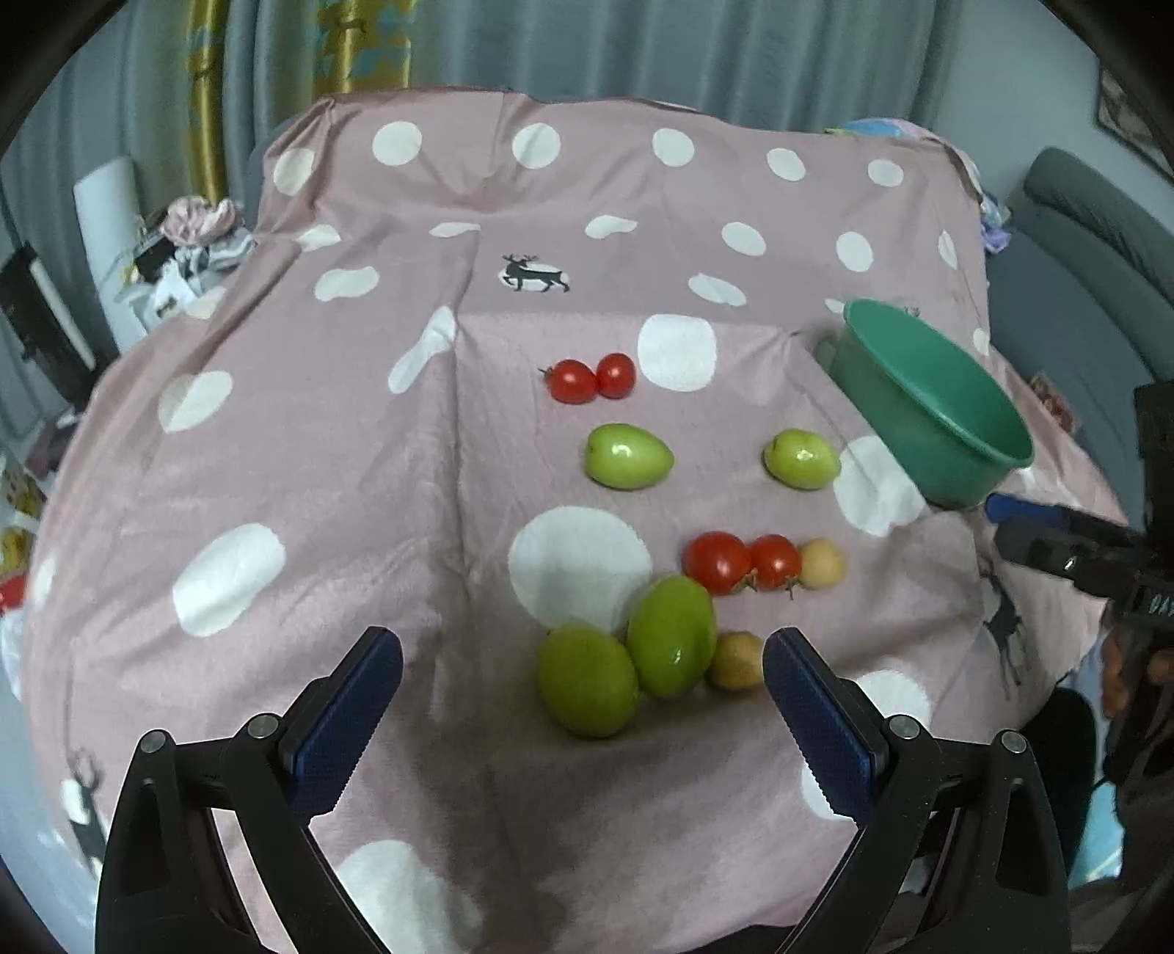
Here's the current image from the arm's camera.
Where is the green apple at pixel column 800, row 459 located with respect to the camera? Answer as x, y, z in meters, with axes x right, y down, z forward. 0.128, -0.025, 0.243
